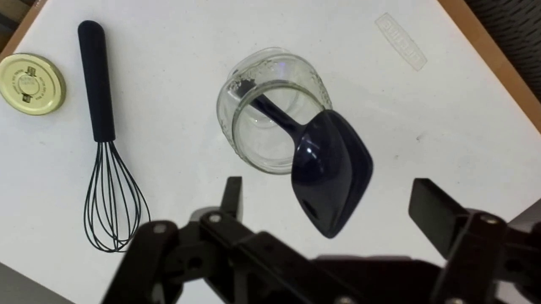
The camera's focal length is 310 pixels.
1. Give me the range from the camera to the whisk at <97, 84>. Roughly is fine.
0.33 m
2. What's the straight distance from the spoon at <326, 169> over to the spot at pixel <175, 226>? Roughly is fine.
0.08 m
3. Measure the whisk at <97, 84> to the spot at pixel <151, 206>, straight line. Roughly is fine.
0.16 m
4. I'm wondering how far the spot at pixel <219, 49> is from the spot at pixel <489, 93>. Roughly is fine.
0.33 m
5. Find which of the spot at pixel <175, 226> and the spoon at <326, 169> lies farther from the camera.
The spoon at <326, 169>
